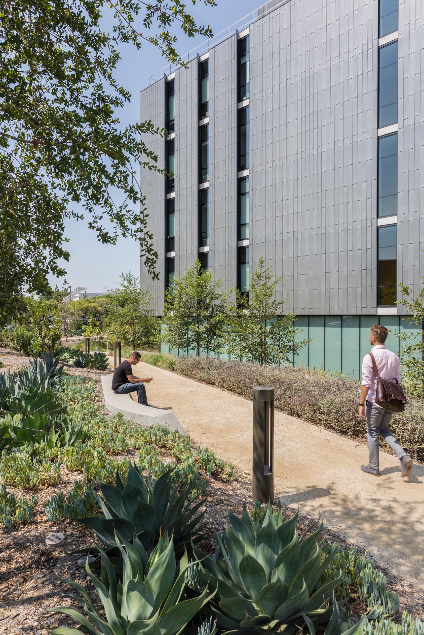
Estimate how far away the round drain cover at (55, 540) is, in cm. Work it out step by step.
Edges: (45, 539), (63, 539)
Physical span ~ 14.2 cm
Span in pixels = 63 - 45 = 18 px
Focal length ~ 380 px
Distance from the camera = focal length * physical span / span in pixels = 380 * 14.2 / 18 = 299.8 cm
